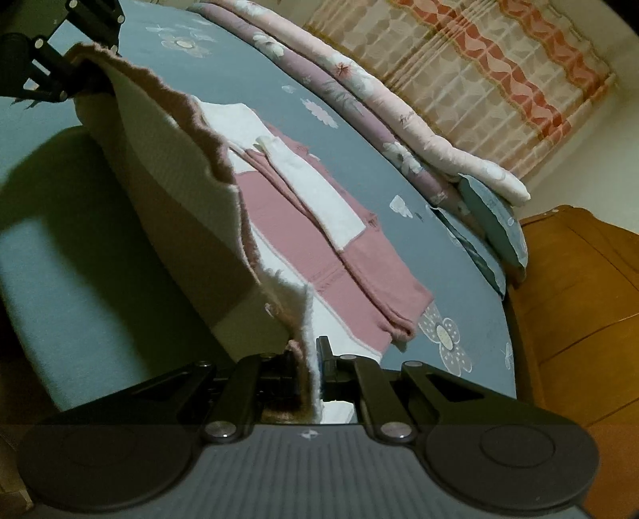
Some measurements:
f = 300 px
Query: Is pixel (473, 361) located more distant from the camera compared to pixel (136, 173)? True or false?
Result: true
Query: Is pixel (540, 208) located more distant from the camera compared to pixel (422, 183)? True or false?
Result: true
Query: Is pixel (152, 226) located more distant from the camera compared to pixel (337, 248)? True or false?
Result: false
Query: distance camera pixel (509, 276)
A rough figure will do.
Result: 98 cm
